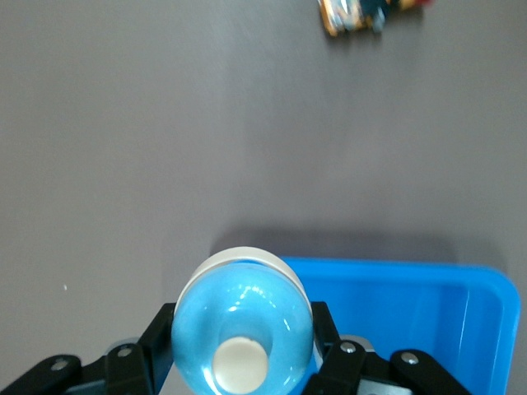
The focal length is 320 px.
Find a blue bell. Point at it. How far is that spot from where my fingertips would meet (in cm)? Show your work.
Where the fingertips would meet: pixel (244, 314), depth ≈ 16.4 cm
Blue bell: pixel (243, 328), depth ≈ 11.6 cm
Forward = object depth - fingertip depth = 11.6 - 16.4 = -4.8 cm
Right of the fingertips ≈ 0.3 cm
Down from the fingertips ≈ -1.2 cm
Total distance = √(forward² + right² + down²) = √((-4.8)² + 0.3² + (-1.2)²) = 5.0 cm
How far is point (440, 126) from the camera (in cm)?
26.1
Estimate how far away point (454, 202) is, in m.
0.272
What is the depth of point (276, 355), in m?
0.120
